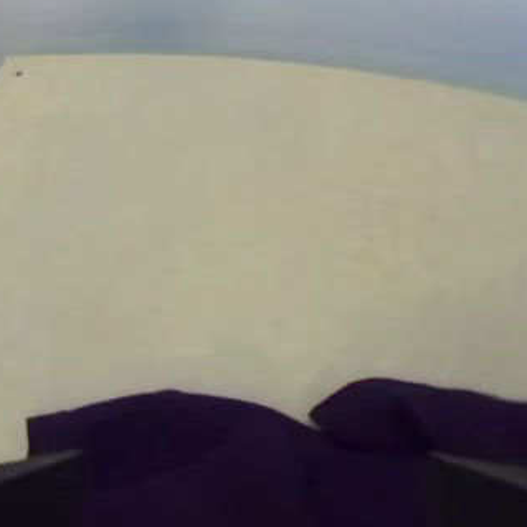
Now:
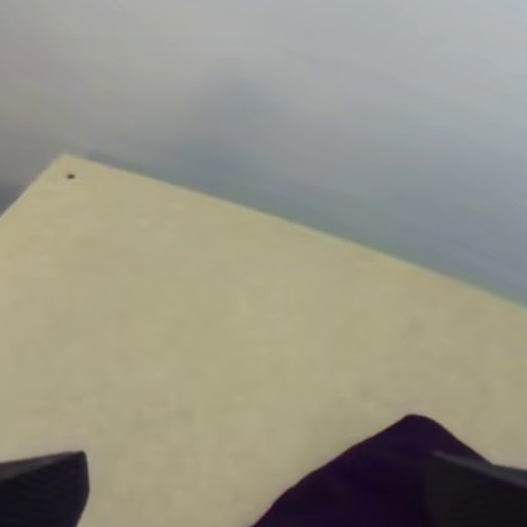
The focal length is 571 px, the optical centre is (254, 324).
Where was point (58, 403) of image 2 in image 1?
[51, 266]
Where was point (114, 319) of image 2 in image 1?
[85, 182]
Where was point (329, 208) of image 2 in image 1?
[272, 43]
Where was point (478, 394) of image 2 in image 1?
[437, 177]
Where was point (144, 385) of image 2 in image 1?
[123, 230]
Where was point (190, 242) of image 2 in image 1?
[141, 98]
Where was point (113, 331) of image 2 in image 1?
[86, 192]
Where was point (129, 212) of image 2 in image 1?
[79, 88]
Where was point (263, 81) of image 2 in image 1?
out of view
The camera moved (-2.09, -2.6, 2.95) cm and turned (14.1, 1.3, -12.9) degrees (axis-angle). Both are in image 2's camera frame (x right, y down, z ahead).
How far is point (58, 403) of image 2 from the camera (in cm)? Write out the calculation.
Same point in image 1: (51, 266)
Lens distortion: too large to triangulate
Depth by eye ≈ 29.9 cm
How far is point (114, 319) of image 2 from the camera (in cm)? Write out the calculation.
Same point in image 1: (85, 182)
Lens distortion: too large to triangulate
Depth by eye ≈ 34.6 cm
